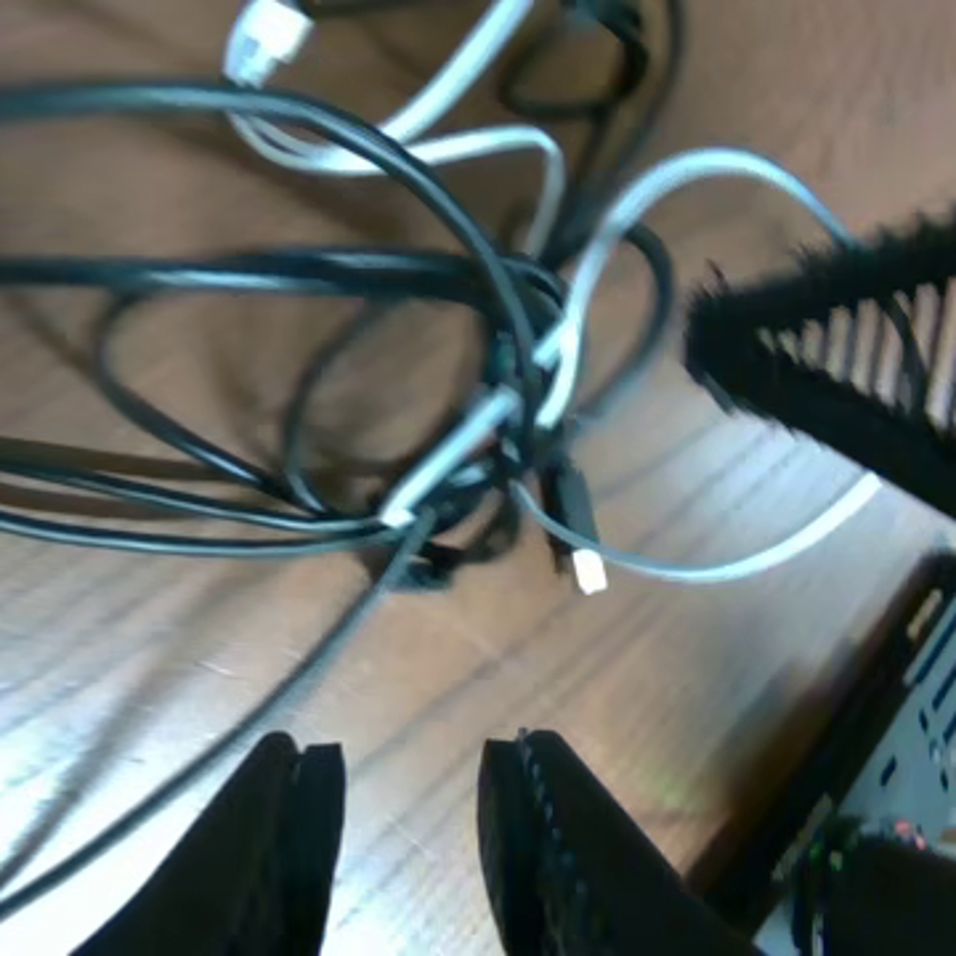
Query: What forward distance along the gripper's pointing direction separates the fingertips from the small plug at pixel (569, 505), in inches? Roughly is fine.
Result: 7 inches
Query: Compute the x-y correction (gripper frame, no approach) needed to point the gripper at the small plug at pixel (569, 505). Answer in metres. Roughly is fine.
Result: right by 0.05 metres / down by 0.06 metres
